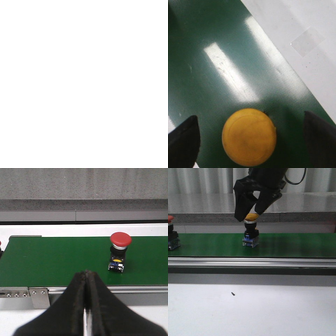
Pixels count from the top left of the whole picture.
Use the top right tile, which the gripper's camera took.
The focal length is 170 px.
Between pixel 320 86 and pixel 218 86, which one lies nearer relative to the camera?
pixel 218 86

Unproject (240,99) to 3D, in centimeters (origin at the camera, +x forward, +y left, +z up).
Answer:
(19.6, 1.3, -1.8)

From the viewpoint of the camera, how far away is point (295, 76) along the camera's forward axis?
0.20 m

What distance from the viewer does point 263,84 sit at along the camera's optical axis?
198mm

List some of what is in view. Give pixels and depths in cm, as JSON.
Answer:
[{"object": "yellow cap", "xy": [248, 137], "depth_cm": 13.4}]

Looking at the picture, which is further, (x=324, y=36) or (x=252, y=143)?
(x=324, y=36)

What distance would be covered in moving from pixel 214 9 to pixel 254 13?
9.4cm

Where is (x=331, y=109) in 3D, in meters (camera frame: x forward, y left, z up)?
(0.263, -0.119, -0.038)

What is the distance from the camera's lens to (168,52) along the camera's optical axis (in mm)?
205

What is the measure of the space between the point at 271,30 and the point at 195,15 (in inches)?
4.90

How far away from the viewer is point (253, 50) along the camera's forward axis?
204 millimetres

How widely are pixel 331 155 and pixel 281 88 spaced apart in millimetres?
119

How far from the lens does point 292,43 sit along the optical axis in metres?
0.28

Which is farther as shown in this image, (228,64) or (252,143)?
(228,64)

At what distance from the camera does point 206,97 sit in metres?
0.20

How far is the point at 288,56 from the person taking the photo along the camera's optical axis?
27.7 centimetres

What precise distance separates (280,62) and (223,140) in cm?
10.9

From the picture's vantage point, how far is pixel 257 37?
20.6 cm
